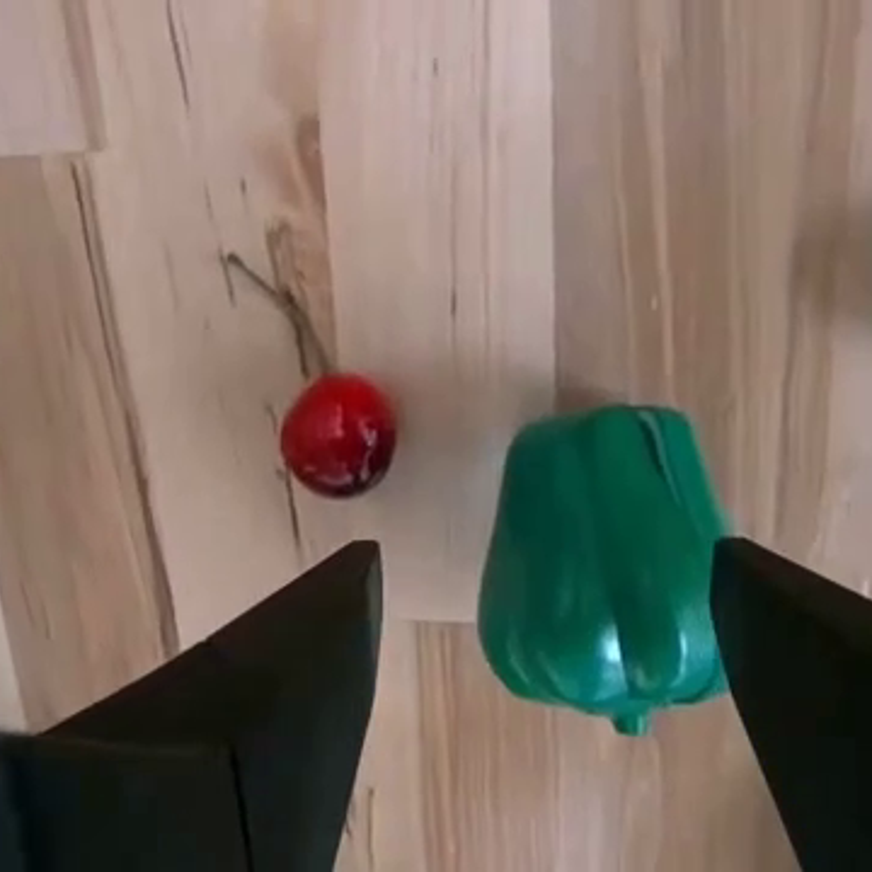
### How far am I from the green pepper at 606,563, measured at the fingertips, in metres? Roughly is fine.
That's about 0.02 m.

